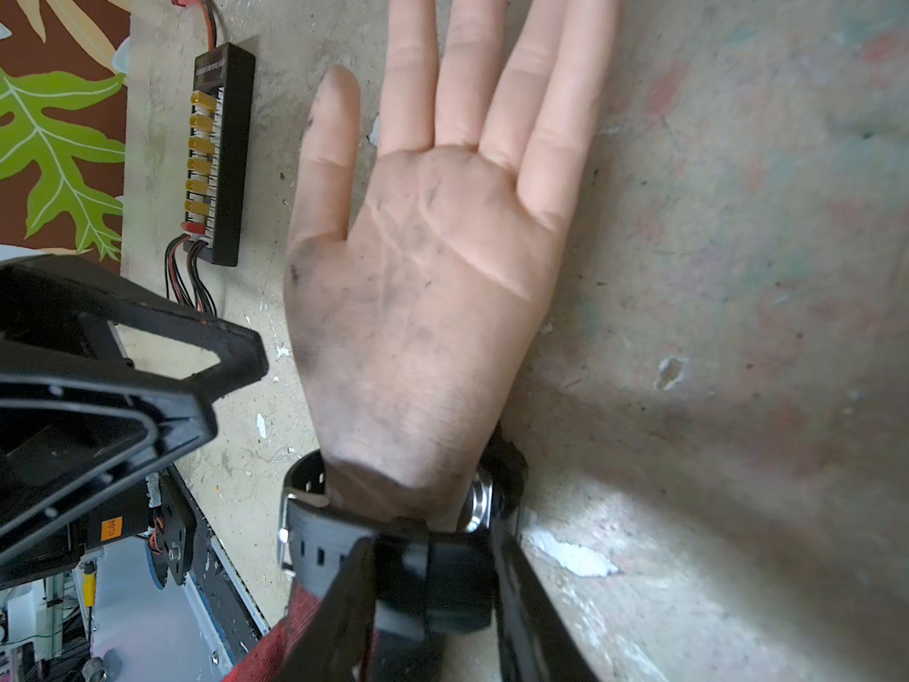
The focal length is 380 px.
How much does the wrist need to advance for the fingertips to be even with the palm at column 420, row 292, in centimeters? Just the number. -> 4.0
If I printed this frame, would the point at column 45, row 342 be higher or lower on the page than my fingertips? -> Higher.
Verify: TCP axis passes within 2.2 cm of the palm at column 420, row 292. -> Nope.
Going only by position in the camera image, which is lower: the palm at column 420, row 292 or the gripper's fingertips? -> The gripper's fingertips.
